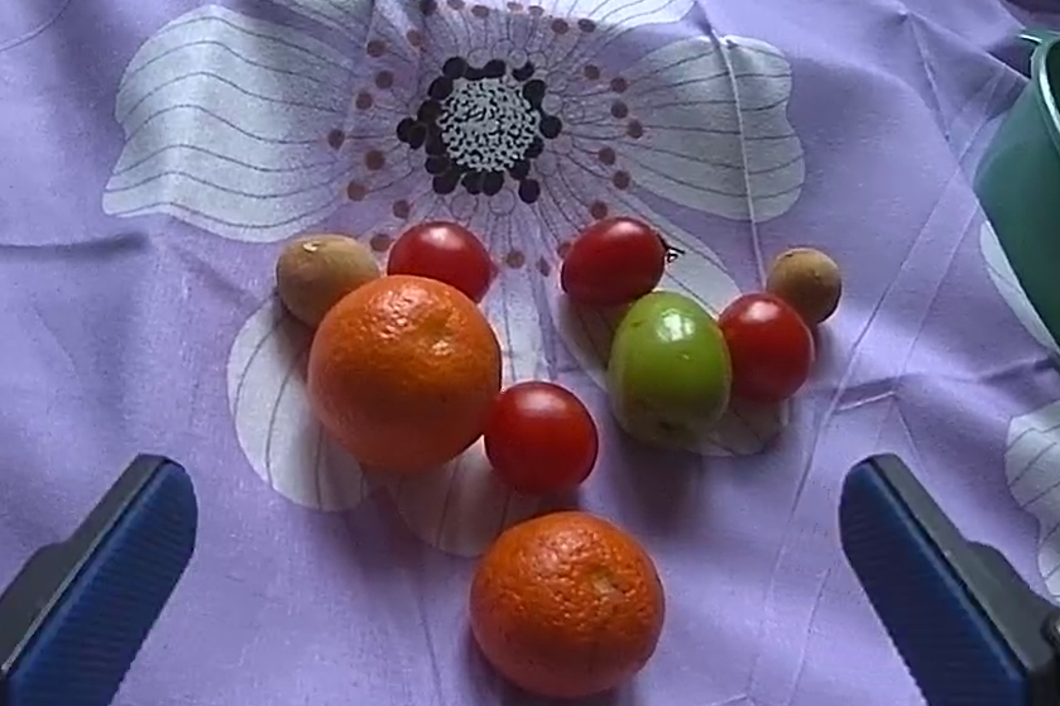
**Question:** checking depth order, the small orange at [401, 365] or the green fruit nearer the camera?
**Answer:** small orange

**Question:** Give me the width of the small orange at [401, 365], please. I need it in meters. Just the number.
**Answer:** 0.042

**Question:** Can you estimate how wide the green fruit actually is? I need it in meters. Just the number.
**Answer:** 0.032

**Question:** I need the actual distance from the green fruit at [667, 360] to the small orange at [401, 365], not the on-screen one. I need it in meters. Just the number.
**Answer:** 0.070

